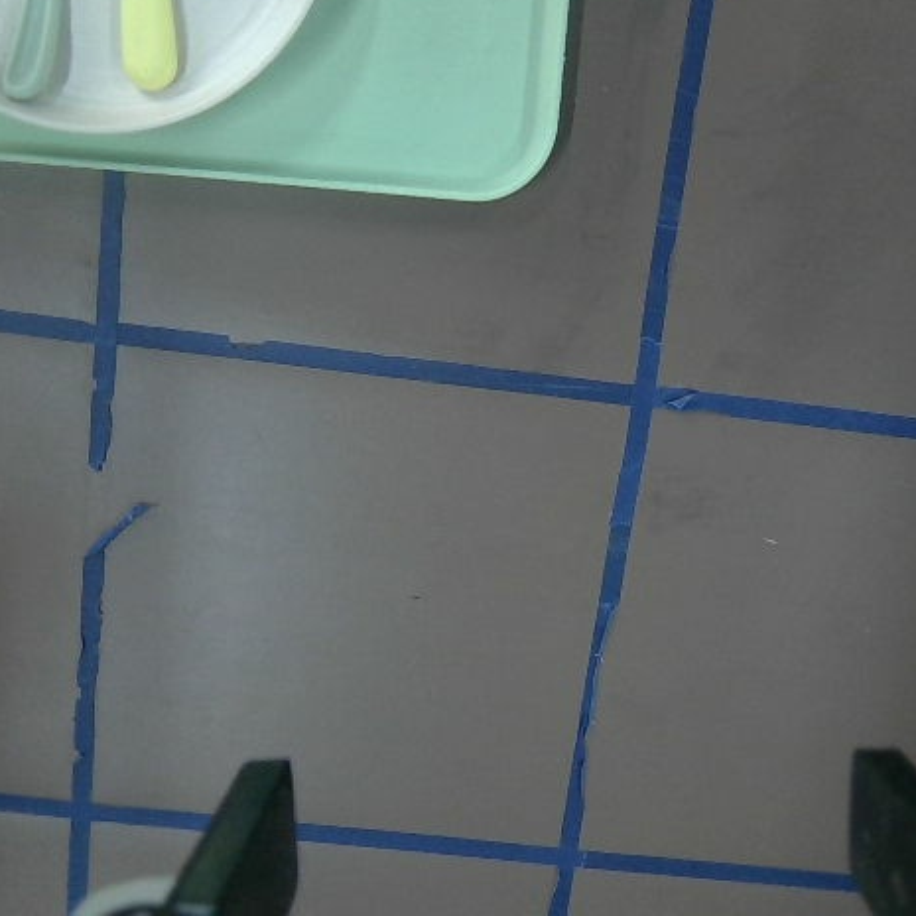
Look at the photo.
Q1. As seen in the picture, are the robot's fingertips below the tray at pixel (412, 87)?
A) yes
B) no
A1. A

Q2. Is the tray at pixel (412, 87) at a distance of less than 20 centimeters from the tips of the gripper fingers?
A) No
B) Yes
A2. A

